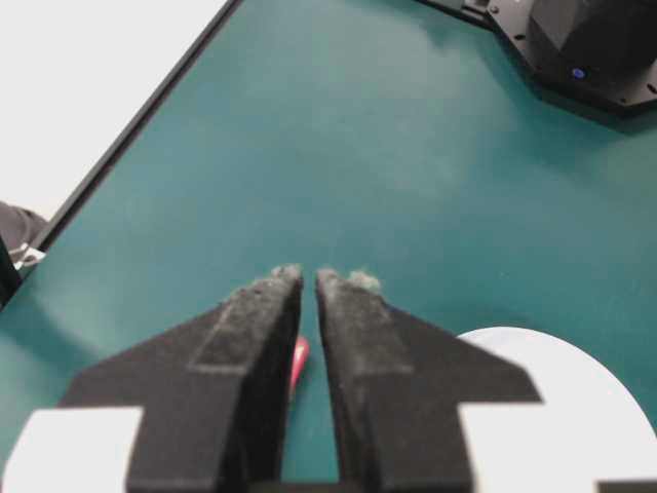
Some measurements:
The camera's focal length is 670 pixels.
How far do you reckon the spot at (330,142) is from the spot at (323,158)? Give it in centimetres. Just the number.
1.7
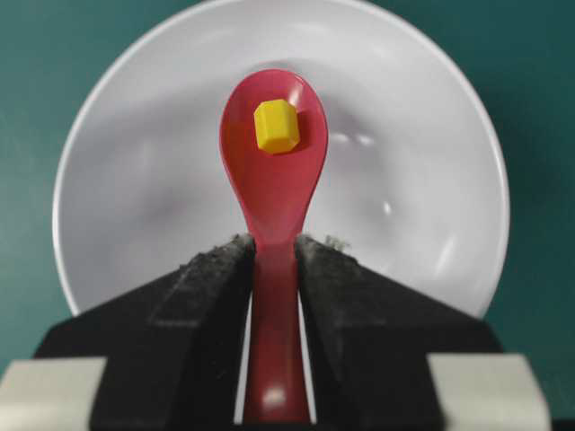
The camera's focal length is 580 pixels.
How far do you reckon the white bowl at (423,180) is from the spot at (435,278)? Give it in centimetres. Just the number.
3.6
